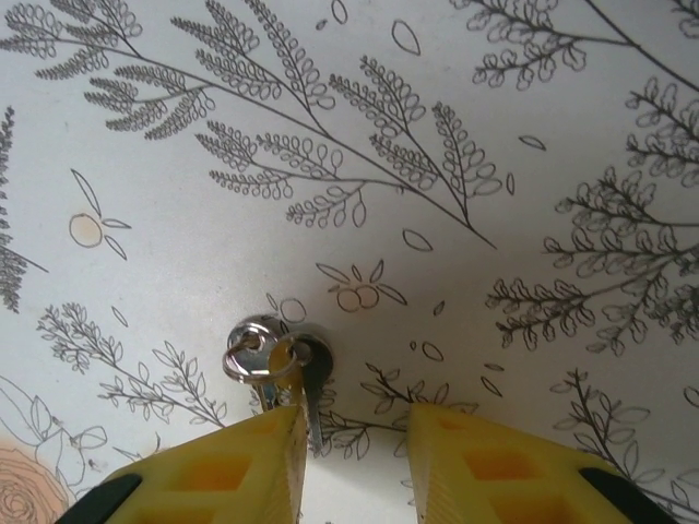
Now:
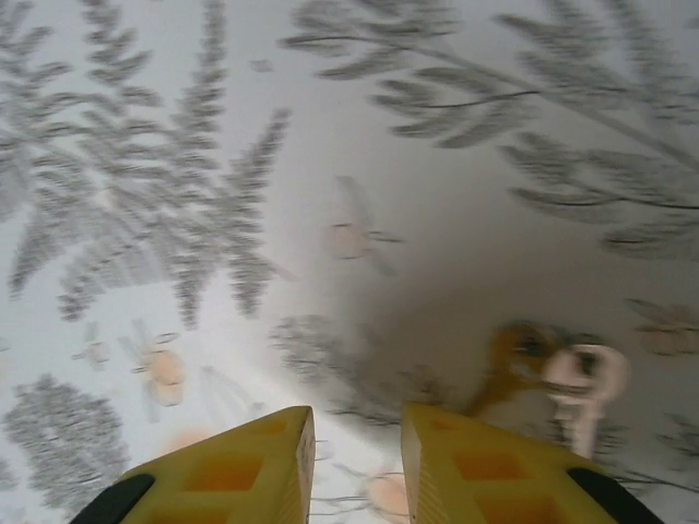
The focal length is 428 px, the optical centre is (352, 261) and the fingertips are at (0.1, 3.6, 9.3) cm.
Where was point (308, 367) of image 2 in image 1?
[75, 354]
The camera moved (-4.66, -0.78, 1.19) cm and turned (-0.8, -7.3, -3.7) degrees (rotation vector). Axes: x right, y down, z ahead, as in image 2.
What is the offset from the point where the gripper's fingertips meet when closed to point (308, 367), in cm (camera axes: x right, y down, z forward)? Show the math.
Match in image 1: (75, 354)
Lens distortion: small
Without the rotation = (75, 354) rotated by (0.8, 7.3, 3.7) degrees = (143, 326)
Shift in x = 143 − 308 = -165 px
Pixels from centre = 143 − 352 = -209 px
Depth = (focal length × move right − pixels from centre × move ahead) / shift = (428 × (-4.66) − (-209) × 1.19) / (-165) = (-1994.48 − (-248.71)) / (-165) = -1745.77 / (-165) = 10.6 cm
Right of the camera = (x − centre x) × depth / focal length = (308 − 352) × 10.6 / 428 = -1.1 cm
Down from the camera = (y − centre y) × depth / focal length = (367 − 261) × 10.6 / 428 = 2.6 cm
Offset = (right, down, depth) − fingertips = (-1.1, 2.6, 10.6) − (0.1, 3.6, 9.3) = (-1.2, -1.0, 1.3) cm
If I closed now, would that point be between the fingertips? maybe
